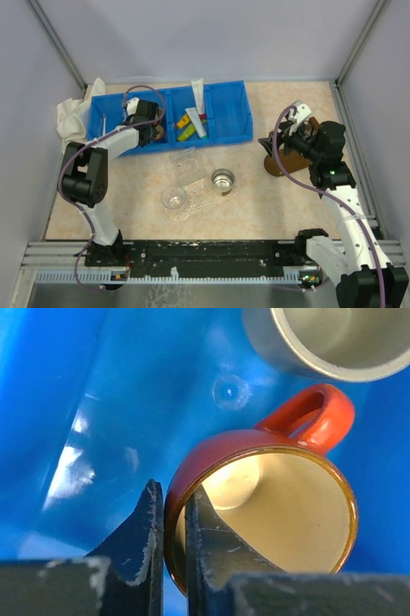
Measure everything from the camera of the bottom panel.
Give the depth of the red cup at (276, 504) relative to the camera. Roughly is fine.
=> Roughly 15 cm from the viewpoint.
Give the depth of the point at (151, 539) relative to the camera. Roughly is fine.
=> Roughly 9 cm from the viewpoint.
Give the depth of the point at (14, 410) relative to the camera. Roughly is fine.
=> Roughly 8 cm from the viewpoint.
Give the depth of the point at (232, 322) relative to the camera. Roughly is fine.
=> Roughly 18 cm from the viewpoint.
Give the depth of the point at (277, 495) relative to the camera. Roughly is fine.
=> Roughly 15 cm from the viewpoint.
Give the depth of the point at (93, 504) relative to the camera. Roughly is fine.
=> Roughly 18 cm from the viewpoint.
